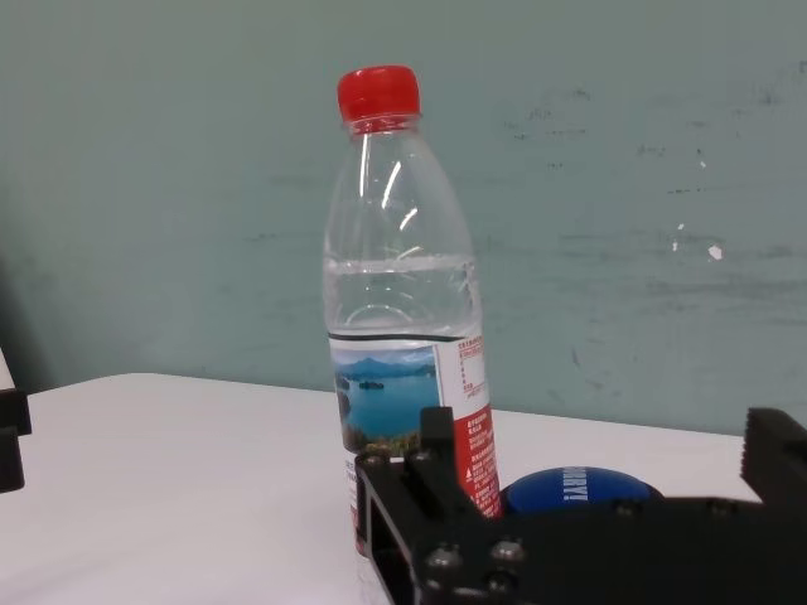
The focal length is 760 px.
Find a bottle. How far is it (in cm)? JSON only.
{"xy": [399, 276], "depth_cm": 28.1}
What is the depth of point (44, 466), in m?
0.595
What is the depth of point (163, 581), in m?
0.382
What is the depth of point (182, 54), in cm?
80.6
